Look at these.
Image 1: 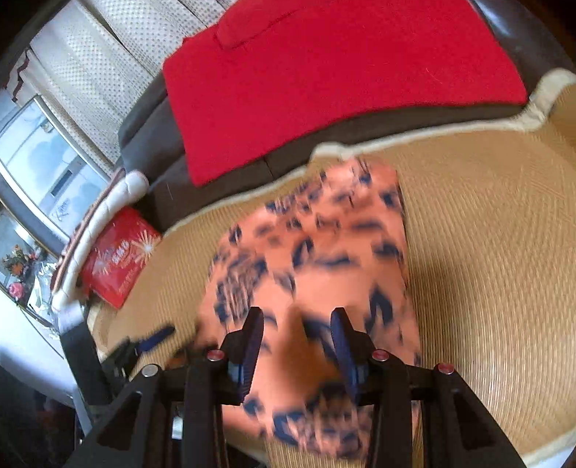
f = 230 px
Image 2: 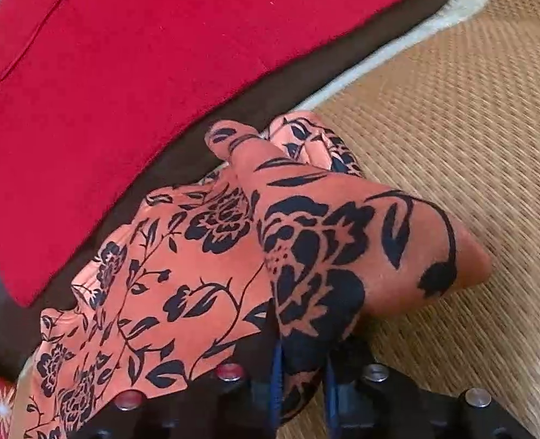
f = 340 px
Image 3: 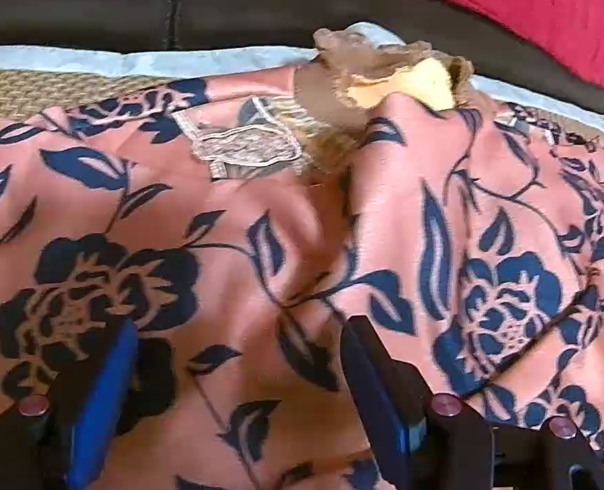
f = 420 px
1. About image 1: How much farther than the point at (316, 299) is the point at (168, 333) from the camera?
10.8 cm.
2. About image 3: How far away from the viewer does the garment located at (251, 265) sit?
15.2 cm.
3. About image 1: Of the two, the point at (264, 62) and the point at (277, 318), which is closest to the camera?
The point at (277, 318).
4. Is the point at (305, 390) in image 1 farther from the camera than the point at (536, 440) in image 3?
Yes.
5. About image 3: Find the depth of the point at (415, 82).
23.1 cm.
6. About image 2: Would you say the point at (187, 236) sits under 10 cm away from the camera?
No.
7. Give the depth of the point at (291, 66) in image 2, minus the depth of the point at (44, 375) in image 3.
23.5 cm.
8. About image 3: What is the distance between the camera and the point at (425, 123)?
18.2 cm.
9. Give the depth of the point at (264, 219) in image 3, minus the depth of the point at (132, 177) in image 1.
-46.2 cm.
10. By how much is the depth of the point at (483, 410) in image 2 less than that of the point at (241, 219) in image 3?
10.5 cm.
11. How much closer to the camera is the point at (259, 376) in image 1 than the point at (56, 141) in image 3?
2.5 cm.
